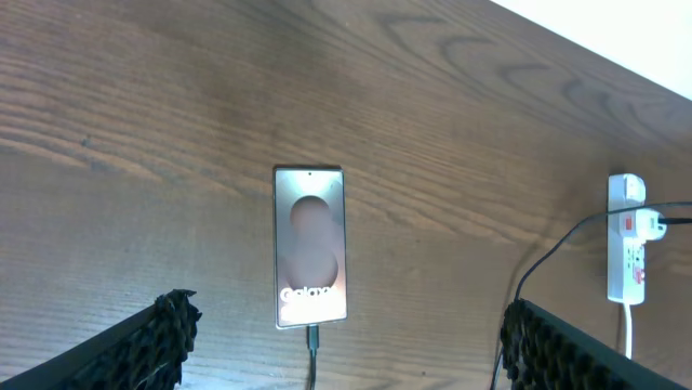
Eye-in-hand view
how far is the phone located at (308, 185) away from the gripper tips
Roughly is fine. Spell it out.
Two hundred eighty-seven millimetres.
